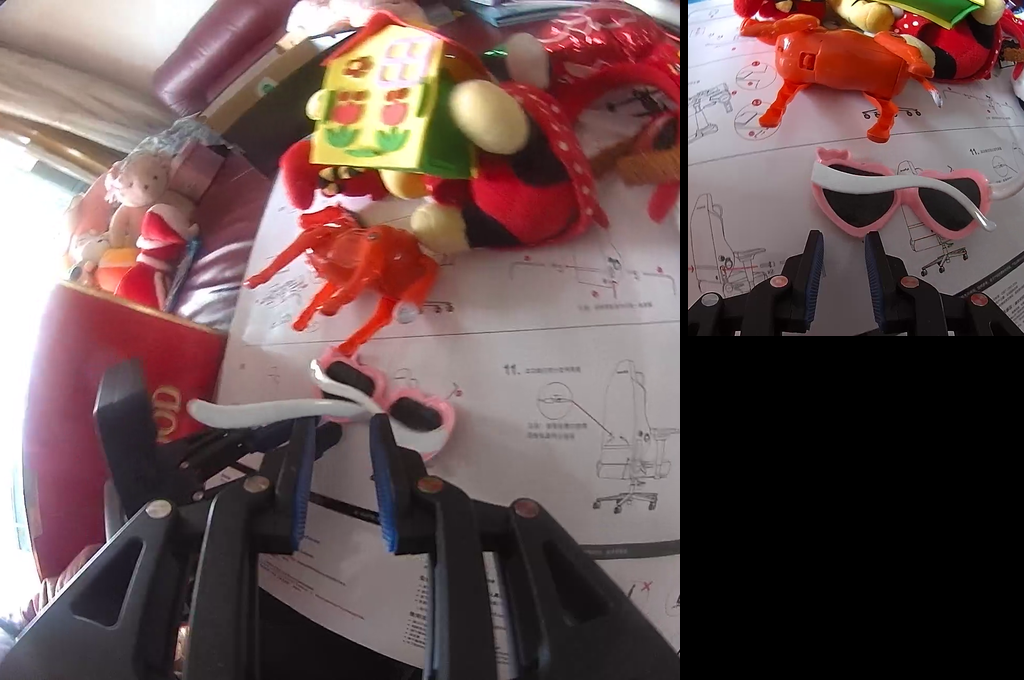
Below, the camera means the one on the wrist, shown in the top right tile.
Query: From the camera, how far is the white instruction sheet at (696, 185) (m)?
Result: roughly 0.122 m
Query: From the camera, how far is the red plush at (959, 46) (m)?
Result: roughly 0.178 m
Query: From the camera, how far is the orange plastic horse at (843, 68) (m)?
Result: roughly 0.141 m
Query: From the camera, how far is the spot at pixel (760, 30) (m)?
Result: roughly 0.088 m
